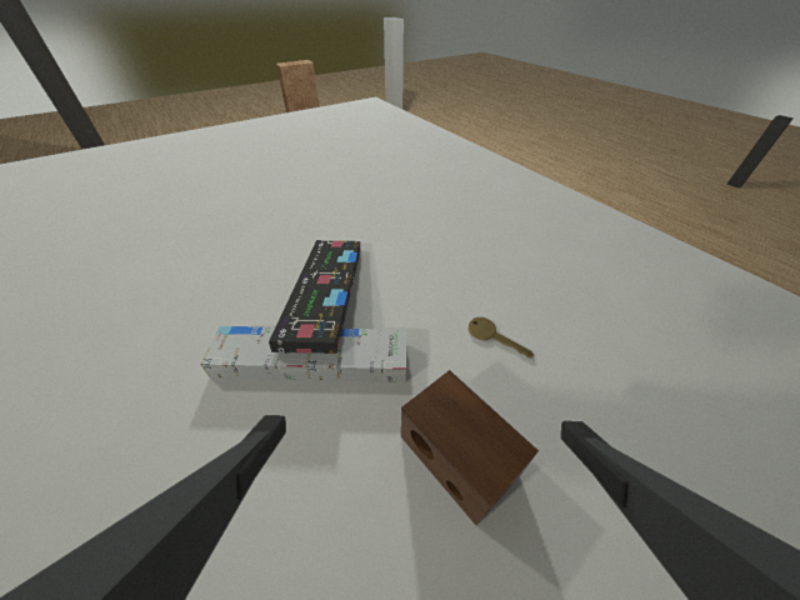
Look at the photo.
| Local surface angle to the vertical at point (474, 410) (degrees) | 90 |
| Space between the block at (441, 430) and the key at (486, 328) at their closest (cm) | 6.0 |
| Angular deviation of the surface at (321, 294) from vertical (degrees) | 82 |
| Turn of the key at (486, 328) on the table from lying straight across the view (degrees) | 39 |
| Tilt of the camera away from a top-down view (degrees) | 45 |
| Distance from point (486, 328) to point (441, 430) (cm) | 11.1 |
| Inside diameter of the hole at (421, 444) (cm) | 1.8 |
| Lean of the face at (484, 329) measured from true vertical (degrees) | 89 |
